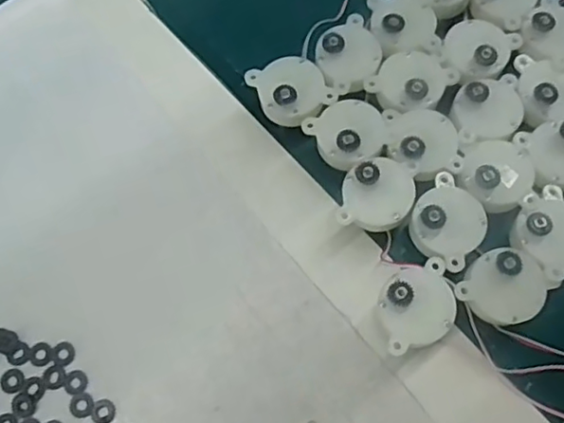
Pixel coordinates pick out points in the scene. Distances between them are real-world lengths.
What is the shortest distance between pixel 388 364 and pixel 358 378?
15 mm

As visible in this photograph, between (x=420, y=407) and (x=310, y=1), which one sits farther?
(x=310, y=1)

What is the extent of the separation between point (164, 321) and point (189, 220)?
5.0 centimetres

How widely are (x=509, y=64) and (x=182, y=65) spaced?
16.7 cm

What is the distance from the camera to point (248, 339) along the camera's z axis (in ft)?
0.913

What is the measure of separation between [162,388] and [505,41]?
232 millimetres

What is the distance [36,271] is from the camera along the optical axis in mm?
289

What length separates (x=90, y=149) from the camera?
0.310 metres

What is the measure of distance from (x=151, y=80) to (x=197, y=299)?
0.122 m

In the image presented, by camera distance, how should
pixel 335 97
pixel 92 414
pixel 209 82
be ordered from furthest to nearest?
1. pixel 209 82
2. pixel 335 97
3. pixel 92 414

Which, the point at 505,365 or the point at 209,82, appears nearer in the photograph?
the point at 505,365

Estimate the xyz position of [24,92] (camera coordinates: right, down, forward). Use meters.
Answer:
(-0.135, -0.062, 0.320)

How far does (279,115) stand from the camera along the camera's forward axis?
292 millimetres

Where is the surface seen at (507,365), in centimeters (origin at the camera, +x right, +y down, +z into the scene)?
(10.1, 6.9, 27.4)

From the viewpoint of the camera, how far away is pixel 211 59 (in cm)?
32.9

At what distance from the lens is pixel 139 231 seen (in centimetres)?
29.5

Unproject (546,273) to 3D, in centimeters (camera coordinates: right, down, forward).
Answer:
(11.3, 2.7, 26.4)

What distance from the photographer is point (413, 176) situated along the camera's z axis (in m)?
0.278

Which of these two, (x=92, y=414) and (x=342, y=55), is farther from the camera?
(x=342, y=55)

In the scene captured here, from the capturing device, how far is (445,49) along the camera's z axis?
0.986ft

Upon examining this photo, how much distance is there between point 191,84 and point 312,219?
9.8 cm

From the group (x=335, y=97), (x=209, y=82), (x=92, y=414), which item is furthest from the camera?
(x=209, y=82)

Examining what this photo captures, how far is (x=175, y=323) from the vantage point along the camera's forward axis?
279 mm
